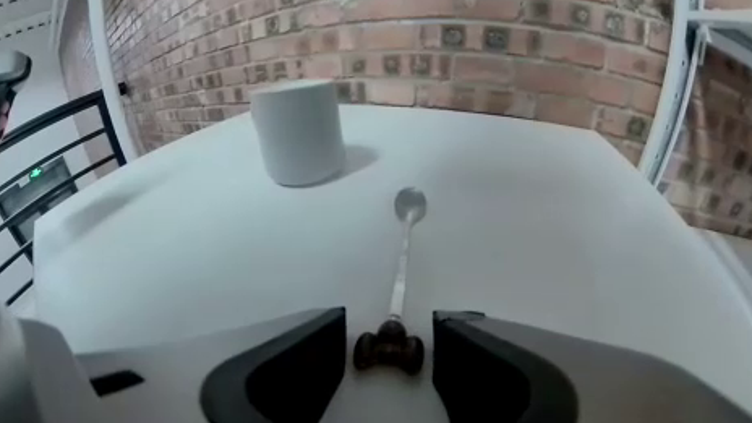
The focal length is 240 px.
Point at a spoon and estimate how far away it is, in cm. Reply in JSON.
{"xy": [414, 209], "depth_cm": 20.2}
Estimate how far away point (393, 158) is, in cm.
29.4
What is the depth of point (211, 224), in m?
0.19
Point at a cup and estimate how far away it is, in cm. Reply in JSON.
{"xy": [295, 117], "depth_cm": 19.7}
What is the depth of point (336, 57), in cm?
52.8
